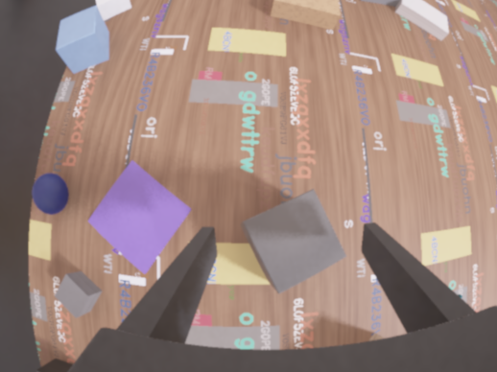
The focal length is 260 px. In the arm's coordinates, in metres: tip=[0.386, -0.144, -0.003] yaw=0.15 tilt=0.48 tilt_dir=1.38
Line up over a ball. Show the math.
Ball: at (50, 194)
Spot straight below the gripper: (284, 240)
Offset right in the image ≈ -0.175 m
Offset up in the image ≈ 0.021 m
Image right, in the arm's axes = (cos(yaw), sin(yaw)) = (cos(0.15), sin(0.15)) = (0.989, 0.149)
Image up, in the arm's axes = (-sin(yaw), cos(yaw)) = (-0.149, 0.989)
Move = offset right × image right + offset up × image up = -0.175 × (0.989, 0.149) + 0.021 × (-0.149, 0.989) = (-0.176, -0.005) m
New position = tip + move = (0.386, -0.144) + (-0.176, -0.005) = (0.210, -0.149) m
Length of the move = √((-0.176)² + (-0.005)²) = 0.176 m
Already lined up (within 0.02 m)? 0.176 ≥ 0.02, so no
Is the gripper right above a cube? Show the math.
Cube: at (293, 241)
Spot straight below the gripper: (284, 240)
Offset right in the image ≈ 0.004 m
Offset up in the image ≈ 0.000 m
Image right, in the arm's axes = (cos(yaw), sin(yaw)) = (cos(0.15), sin(0.15)) = (0.989, 0.149)
Image up, in the arm's axes = (-sin(yaw), cos(yaw)) = (-0.149, 0.989)
Move = offset right × image right + offset up × image up = 0.004 × (0.989, 0.149) + 0.000 × (-0.149, 0.989) = (0.004, 0.001) m
New position = tip + move = (0.386, -0.144) + (0.004, 0.001) = (0.390, -0.143) m
Length of the move = √(0.004² + 0.001²) = 0.004 m
Lined up (within 0.02 m)? 0.004 < 0.02, so yes
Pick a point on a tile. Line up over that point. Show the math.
Tile: at (138, 217)
Spot straight below the gripper: (284, 240)
Offset right in the image ≈ -0.105 m
Offset up in the image ≈ 0.014 m
Image right, in the arm's axes = (cos(yaw), sin(yaw)) = (cos(0.15), sin(0.15)) = (0.989, 0.149)
Image up, in the arm's axes = (-sin(yaw), cos(yaw)) = (-0.149, 0.989)
Move = offset right × image right + offset up × image up = -0.105 × (0.989, 0.149) + 0.014 × (-0.149, 0.989) = (-0.106, -0.002) m
New position = tip + move = (0.386, -0.144) + (-0.106, -0.002) = (0.280, -0.146) m
Length of the move = √((-0.106)² + (-0.002)²) = 0.106 m
Already lined up (within 0.02 m)? 0.106 ≥ 0.02, so no
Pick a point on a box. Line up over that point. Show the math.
Box: at (305, 7)
Spot straight below the gripper: (284, 240)
Offset right in the image ≈ 0.031 m
Offset up in the image ≈ 0.224 m
Image right, in the arm's axes = (cos(yaw), sin(yaw)) = (cos(0.15), sin(0.15)) = (0.989, 0.149)
Image up, in the arm's axes = (-sin(yaw), cos(yaw)) = (-0.149, 0.989)
Move = offset right × image right + offset up × image up = 0.031 × (0.989, 0.149) + 0.224 × (-0.149, 0.989) = (-0.003, 0.226) m
New position = tip + move = (0.386, -0.144) + (-0.003, 0.226) = (0.383, 0.082) m
Length of the move = √((-0.003)² + 0.226²) = 0.226 m
Already lined up (within 0.02 m)? 0.226 ≥ 0.02, so no
